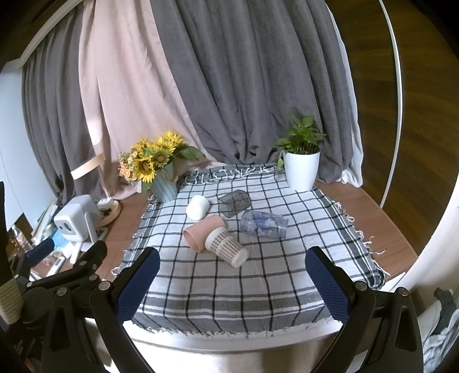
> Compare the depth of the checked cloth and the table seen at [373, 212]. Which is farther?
The table.
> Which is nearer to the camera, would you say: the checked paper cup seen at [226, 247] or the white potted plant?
The checked paper cup.
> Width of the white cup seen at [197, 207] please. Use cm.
6.6 centimetres.
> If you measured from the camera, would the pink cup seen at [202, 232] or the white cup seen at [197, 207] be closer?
The pink cup.
